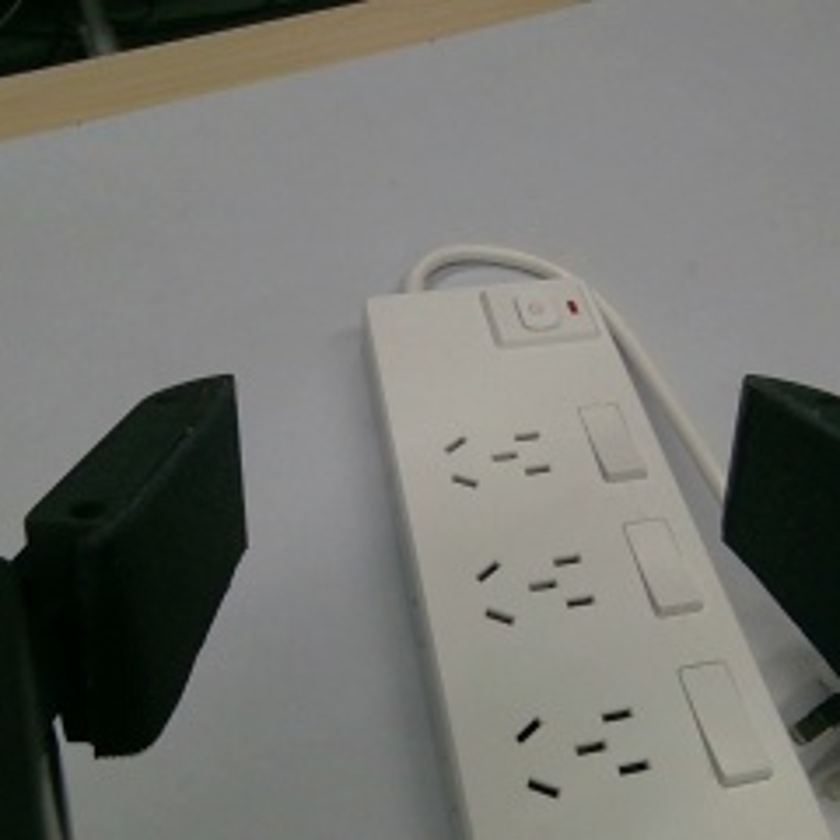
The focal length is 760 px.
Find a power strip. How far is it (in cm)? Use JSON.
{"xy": [610, 726], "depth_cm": 19.2}
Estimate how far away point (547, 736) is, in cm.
19.0
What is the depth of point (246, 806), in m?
0.200
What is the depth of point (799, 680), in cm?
22.3
